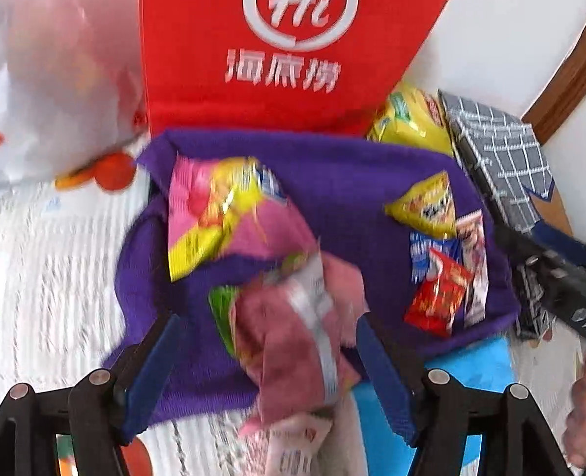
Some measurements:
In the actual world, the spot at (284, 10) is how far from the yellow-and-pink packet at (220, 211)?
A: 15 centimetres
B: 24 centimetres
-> A
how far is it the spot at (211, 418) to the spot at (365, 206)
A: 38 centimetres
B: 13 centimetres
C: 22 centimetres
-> C
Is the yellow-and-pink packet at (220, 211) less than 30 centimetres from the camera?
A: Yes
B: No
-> A
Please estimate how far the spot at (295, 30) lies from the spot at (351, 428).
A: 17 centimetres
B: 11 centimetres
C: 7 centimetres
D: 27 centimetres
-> D
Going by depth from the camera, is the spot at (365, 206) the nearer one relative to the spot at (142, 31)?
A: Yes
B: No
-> B
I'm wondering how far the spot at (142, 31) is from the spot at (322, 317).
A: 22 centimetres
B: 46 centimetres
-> A
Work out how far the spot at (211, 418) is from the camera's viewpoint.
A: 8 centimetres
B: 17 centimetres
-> B
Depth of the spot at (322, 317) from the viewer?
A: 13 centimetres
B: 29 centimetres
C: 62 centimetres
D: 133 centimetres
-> A
